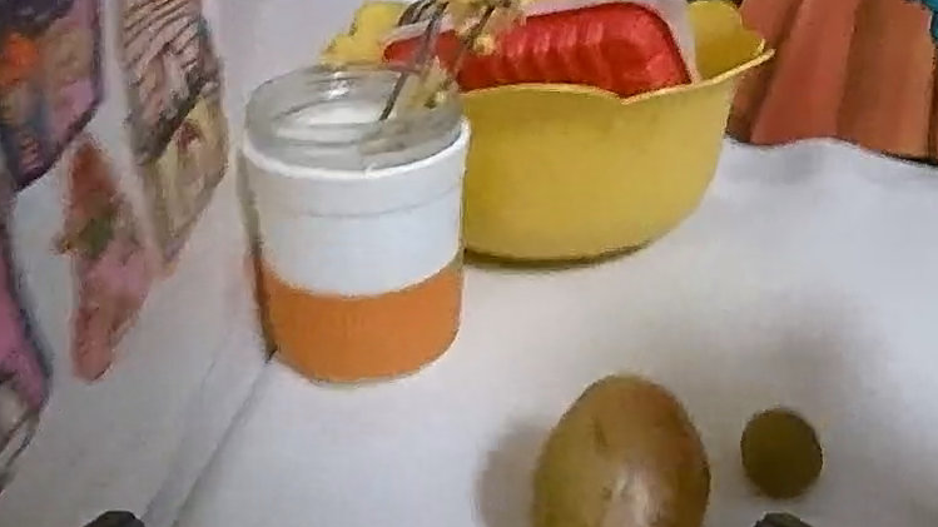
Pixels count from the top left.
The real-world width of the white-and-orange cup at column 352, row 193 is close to 7.7 cm.
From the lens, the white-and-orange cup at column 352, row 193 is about 31.5 cm away.
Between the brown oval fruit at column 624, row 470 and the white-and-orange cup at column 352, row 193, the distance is 13.4 cm.
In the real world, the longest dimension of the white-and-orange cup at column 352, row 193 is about 12.3 cm.
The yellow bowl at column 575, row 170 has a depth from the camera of 38.6 cm.
